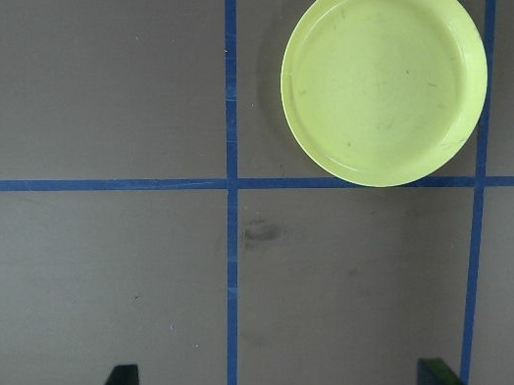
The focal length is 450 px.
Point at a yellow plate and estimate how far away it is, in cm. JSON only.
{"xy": [383, 80], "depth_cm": 41.5}
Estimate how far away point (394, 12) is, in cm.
40.6
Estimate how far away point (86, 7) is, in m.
0.398
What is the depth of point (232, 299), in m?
0.442
